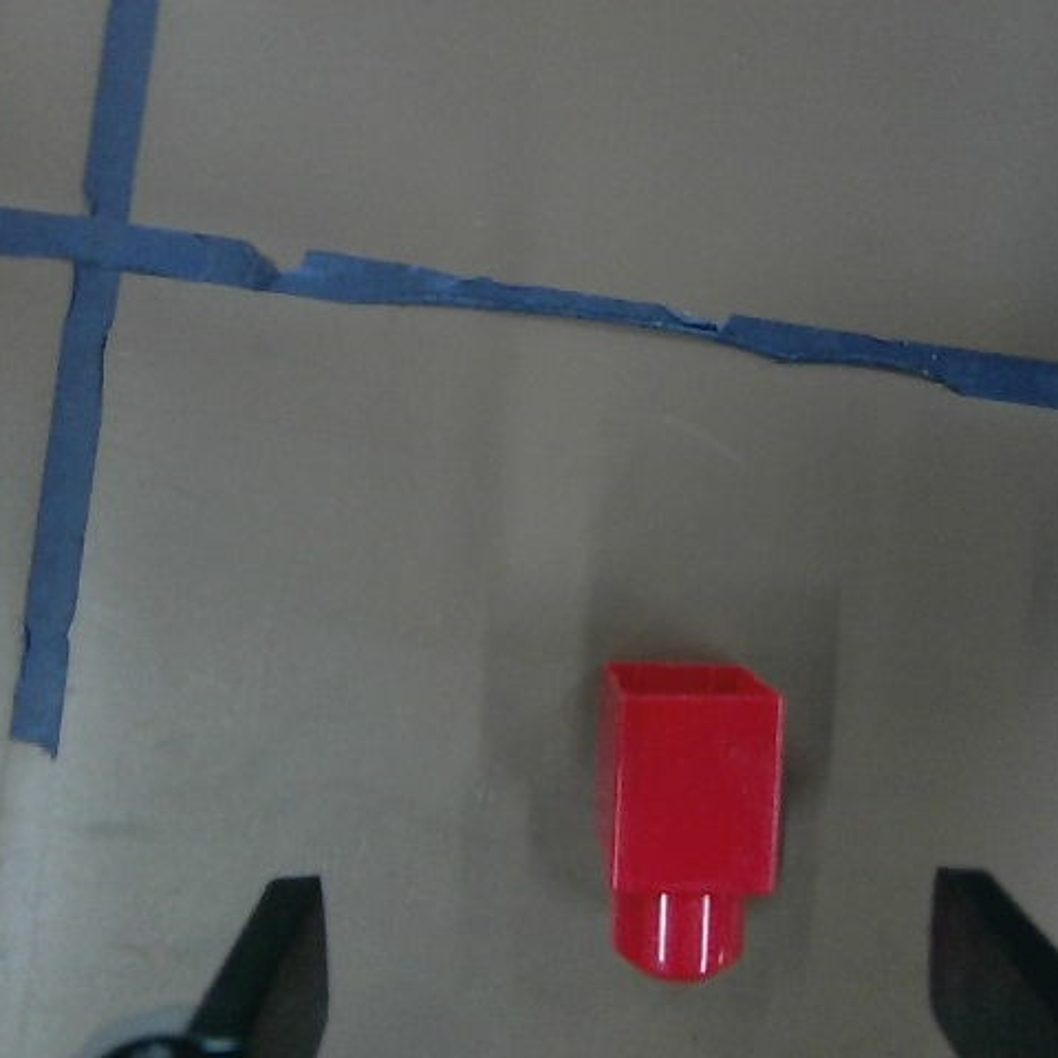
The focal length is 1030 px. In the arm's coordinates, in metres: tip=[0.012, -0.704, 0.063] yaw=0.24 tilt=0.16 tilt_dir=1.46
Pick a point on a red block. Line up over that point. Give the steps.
Red block: at (691, 732)
Going straight down, the gripper lands at: (604, 850)
Error right in the picture: about 0.016 m
Error up in the picture: about 0.021 m
Picture right, in the arm's axes = (cos(yaw), sin(yaw)) = (cos(0.24), sin(0.24)) = (0.971, 0.238)
Picture up, in the arm's axes = (-sin(yaw), cos(yaw)) = (-0.238, 0.971)
Move = error right * picture right + error up * picture up = 0.016 * (0.971, 0.238) + 0.021 * (-0.238, 0.971) = (0.011, 0.024) m
Target = tip + move = (0.012, -0.704) + (0.011, 0.024) = (0.023, -0.680) m
Length of the move = sqrt(0.011^2 + 0.024^2) = 0.026 m
Lined up before moving (within 0.02 m)? 0.026 >= 0.02, so no
